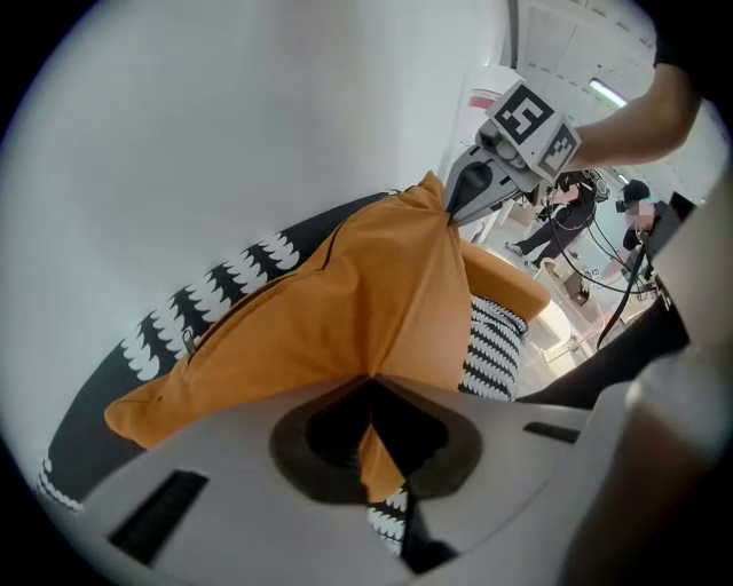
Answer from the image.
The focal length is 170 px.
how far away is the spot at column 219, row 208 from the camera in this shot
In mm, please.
173 mm.

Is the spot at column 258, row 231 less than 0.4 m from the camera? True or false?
True.

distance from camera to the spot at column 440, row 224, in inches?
8 in.

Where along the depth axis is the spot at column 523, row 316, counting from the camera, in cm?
49 cm.

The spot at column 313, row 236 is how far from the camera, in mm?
298 mm.

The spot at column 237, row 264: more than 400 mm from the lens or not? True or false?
False.

